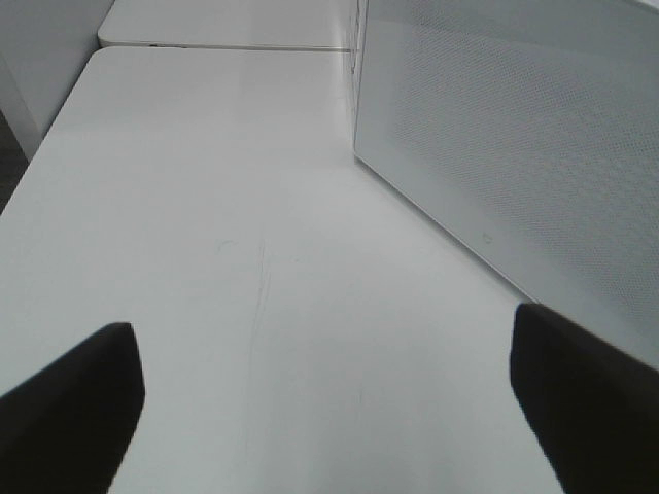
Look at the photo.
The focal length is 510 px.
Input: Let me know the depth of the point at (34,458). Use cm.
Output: 7.9 centimetres
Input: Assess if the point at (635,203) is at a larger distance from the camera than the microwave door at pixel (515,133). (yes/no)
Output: no
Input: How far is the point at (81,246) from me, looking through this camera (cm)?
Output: 46.0 centimetres
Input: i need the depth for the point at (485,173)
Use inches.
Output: 15.8 inches
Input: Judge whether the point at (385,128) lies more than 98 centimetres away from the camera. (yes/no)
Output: no
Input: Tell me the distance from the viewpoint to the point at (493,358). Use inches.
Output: 15.5 inches
